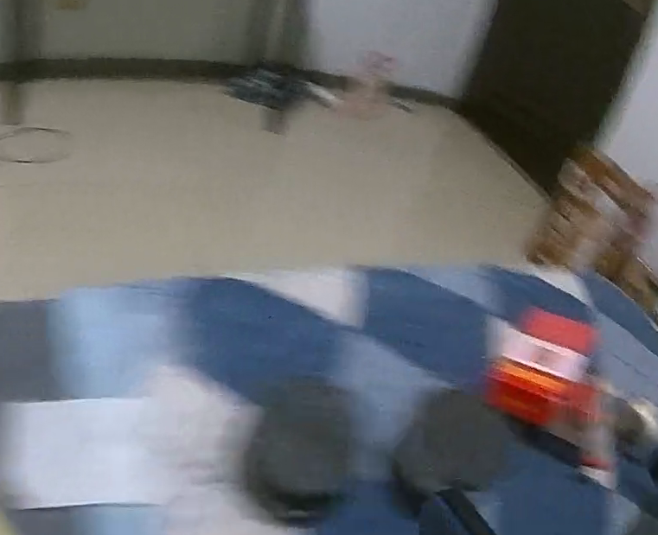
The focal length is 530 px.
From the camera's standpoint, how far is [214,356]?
1.040ft

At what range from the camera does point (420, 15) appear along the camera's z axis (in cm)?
210.7

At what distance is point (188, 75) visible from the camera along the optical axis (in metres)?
1.859

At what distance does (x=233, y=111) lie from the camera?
1710mm

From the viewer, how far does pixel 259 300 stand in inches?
14.39

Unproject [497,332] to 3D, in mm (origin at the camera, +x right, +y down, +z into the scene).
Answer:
(141, 48, 425)

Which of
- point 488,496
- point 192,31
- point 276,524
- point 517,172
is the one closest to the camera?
point 276,524

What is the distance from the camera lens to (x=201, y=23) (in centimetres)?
177.8

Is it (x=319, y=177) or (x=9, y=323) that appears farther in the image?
(x=319, y=177)

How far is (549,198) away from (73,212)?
5.668 ft

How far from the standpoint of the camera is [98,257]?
1.004 m

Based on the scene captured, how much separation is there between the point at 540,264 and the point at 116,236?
1222 mm

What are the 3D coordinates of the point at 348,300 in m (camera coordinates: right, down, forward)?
(0.014, 0.024, 0.393)

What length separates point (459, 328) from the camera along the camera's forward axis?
1.355ft

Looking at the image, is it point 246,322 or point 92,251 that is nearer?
point 246,322

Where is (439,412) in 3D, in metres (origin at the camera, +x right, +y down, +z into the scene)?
(0.063, 0.076, 0.283)

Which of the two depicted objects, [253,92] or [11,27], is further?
[253,92]

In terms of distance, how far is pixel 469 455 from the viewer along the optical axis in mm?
267

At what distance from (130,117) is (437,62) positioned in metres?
1.443

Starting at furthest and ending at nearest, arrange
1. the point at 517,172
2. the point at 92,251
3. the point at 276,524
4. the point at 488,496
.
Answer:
the point at 517,172 → the point at 92,251 → the point at 488,496 → the point at 276,524

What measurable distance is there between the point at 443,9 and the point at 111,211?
1.735m

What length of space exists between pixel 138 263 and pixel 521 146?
1.706 m

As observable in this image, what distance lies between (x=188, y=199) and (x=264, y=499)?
107.7 cm
